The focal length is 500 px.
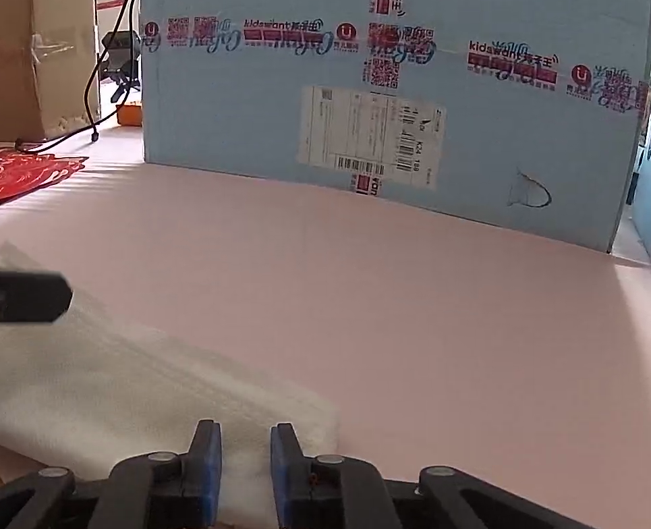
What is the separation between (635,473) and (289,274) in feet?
0.737

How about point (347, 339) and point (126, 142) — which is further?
point (126, 142)

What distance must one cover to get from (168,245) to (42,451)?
215mm

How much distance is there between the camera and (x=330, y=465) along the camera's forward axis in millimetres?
95

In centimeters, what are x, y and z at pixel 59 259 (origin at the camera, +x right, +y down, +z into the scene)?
(-17.6, -0.6, 30.4)

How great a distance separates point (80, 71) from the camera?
65.2 centimetres

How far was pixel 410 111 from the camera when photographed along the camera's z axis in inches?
16.43

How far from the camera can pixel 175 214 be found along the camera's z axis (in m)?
0.385

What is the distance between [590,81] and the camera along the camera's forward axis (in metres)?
0.352

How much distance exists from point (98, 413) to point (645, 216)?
527 mm

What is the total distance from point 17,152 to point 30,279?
54.7 cm

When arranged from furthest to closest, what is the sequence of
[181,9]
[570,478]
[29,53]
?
[29,53] > [181,9] > [570,478]

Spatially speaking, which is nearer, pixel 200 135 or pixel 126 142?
pixel 200 135

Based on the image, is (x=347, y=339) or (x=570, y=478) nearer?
(x=570, y=478)

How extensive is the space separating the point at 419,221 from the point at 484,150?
0.085 metres

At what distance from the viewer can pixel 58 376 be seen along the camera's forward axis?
0.156 meters

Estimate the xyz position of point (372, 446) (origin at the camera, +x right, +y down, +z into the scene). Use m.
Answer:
(0.020, 0.070, 0.188)

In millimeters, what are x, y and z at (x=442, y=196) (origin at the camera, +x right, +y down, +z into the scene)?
(104, -61, 436)

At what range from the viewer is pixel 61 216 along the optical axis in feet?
1.226

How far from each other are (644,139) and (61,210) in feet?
2.062

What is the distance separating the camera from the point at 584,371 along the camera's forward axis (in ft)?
0.805

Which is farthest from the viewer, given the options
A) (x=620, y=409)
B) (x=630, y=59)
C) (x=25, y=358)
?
(x=630, y=59)

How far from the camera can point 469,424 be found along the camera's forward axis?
8.01 inches
